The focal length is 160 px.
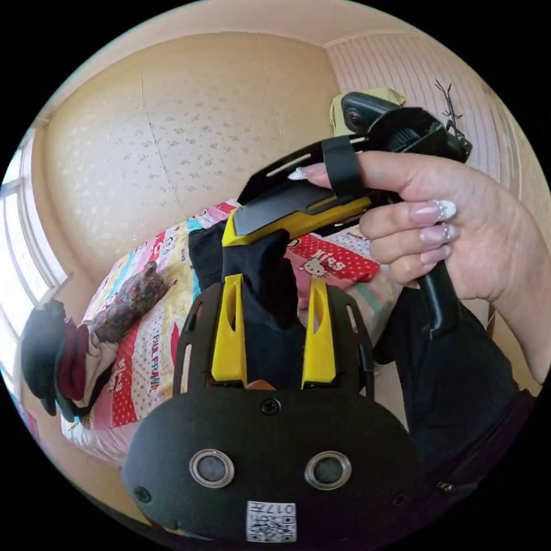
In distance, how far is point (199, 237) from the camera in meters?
0.777

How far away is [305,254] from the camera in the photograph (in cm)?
48.7

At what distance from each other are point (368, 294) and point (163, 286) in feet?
2.114

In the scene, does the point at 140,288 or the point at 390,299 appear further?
the point at 140,288

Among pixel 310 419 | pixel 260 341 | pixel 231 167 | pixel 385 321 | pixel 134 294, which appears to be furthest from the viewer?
pixel 231 167

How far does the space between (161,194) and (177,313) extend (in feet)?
4.888

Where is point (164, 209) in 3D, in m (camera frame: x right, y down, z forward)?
(-1.126, -0.722, 1.295)

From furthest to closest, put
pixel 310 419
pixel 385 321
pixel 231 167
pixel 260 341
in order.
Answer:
pixel 231 167 → pixel 385 321 → pixel 260 341 → pixel 310 419

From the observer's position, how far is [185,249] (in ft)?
2.490

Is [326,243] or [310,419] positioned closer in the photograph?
[310,419]

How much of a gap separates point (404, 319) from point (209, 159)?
191.3 centimetres

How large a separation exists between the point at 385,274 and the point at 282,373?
0.331m

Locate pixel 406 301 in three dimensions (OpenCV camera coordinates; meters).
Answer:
(0.319, 0.049, 0.321)

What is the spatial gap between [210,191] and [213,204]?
140mm

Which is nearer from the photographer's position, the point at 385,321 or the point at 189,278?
the point at 385,321

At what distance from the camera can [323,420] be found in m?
0.041

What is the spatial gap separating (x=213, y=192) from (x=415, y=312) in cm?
184.9

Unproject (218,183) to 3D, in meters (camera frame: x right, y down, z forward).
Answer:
(-0.611, -1.032, 1.462)

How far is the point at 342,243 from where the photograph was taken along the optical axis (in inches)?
18.70

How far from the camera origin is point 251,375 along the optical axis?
0.247 m

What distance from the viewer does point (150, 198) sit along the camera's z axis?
116.4cm

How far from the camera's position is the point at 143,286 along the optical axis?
0.453 m

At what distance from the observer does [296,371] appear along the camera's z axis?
238mm
